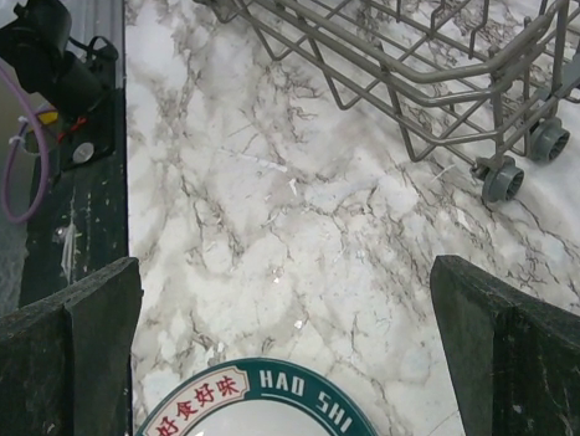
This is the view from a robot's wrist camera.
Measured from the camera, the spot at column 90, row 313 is 11.4 centimetres away.
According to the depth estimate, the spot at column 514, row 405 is 9.2 centimetres from the camera.
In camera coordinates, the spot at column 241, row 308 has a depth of 40.6 centimetres.
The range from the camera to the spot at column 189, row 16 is 64.3 centimetres.
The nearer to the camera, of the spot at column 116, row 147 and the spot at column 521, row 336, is the spot at column 521, row 336.
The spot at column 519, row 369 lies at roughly 9.0 centimetres from the camera.
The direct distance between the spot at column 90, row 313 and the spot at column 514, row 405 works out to 9.2 centimetres.
